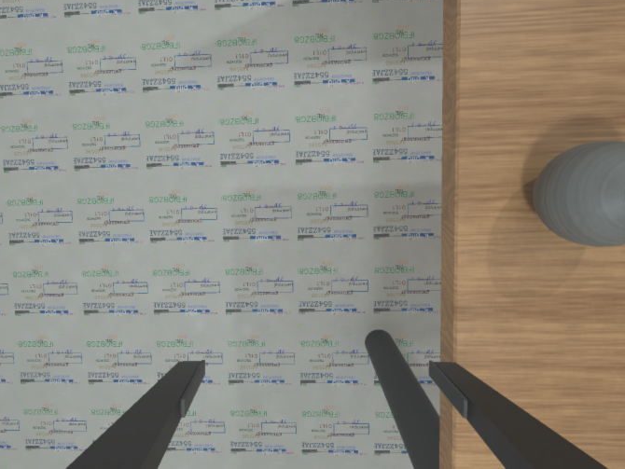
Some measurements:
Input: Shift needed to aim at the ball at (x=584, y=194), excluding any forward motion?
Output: Move 171 millimetres to the right and 58 millimetres up.
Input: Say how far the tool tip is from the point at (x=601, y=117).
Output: Looks like 298 millimetres.
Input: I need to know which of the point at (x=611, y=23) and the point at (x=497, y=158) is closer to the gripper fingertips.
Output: The point at (x=497, y=158), it's closer.
